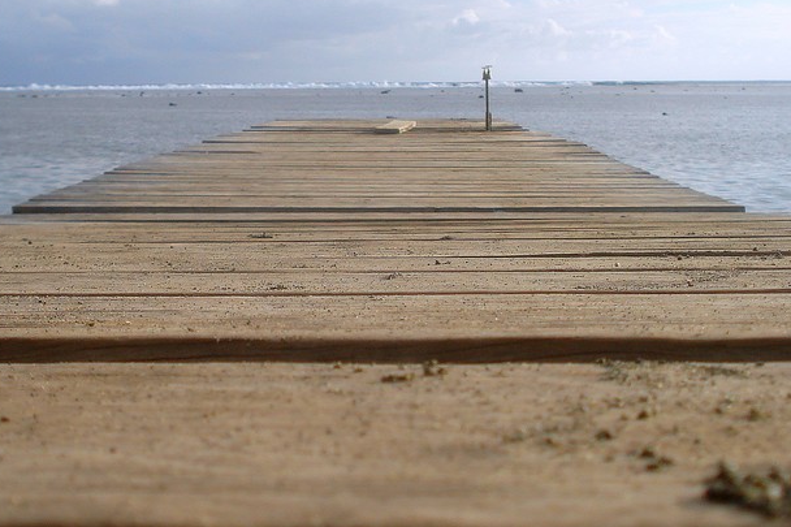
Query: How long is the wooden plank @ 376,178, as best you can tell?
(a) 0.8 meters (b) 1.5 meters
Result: (b)
